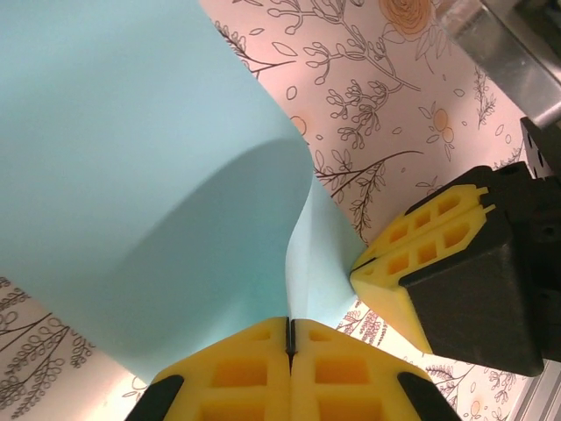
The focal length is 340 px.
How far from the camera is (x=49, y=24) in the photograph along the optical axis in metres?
0.098

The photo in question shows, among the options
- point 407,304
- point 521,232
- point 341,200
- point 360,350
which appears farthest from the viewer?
point 341,200

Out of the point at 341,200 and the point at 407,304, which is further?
the point at 341,200

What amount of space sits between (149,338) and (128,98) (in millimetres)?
79

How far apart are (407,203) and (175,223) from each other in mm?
115

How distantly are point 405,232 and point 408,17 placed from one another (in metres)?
0.112

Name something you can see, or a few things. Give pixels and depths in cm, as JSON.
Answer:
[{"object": "sheet", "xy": [131, 175], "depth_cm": 11.0}]

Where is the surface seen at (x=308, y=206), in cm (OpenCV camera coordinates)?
(1.0, -0.2, 14.4)

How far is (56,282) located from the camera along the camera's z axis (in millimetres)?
100

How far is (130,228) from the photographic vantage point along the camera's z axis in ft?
0.360

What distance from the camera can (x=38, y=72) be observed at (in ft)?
0.318

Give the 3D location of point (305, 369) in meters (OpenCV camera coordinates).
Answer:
(0.004, 0.030, 0.065)

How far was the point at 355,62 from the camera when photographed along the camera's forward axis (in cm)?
15.5

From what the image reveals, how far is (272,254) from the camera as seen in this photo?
0.136 m

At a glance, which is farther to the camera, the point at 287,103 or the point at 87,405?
the point at 287,103

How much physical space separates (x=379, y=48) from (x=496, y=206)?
9.6cm

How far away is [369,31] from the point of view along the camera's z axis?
15.9 cm

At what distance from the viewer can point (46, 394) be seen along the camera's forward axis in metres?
0.099
